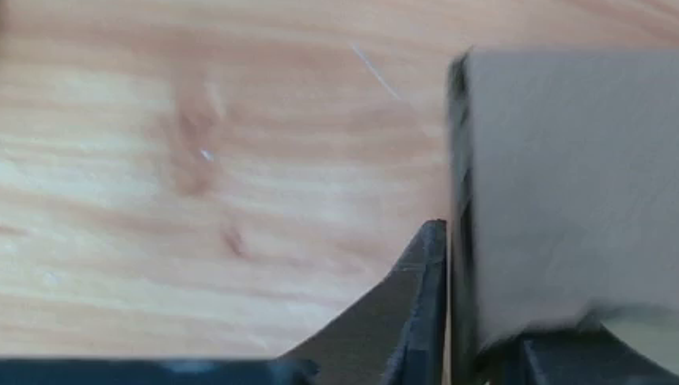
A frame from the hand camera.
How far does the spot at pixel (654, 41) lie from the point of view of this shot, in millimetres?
about 190 millimetres
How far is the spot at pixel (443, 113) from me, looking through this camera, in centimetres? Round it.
about 20 centimetres
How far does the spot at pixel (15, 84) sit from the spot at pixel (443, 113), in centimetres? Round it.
about 13 centimetres
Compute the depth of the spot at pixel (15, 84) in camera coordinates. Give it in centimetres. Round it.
about 22 centimetres
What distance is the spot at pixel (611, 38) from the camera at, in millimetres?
about 192 millimetres
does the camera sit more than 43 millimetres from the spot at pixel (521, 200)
yes
